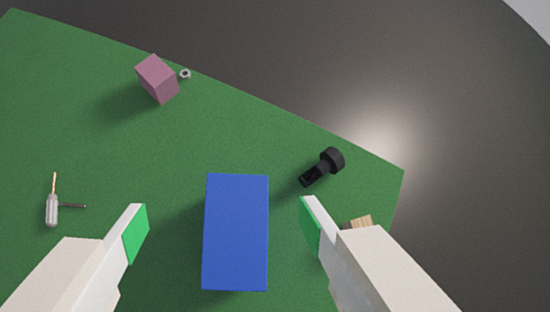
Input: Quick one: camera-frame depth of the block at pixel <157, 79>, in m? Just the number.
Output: 0.358
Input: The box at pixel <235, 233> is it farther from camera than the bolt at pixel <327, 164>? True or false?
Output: False.
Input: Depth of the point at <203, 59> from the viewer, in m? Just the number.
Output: 1.437
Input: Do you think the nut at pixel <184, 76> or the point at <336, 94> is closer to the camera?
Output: nut at pixel <184, 76>
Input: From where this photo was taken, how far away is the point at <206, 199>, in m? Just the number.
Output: 0.264
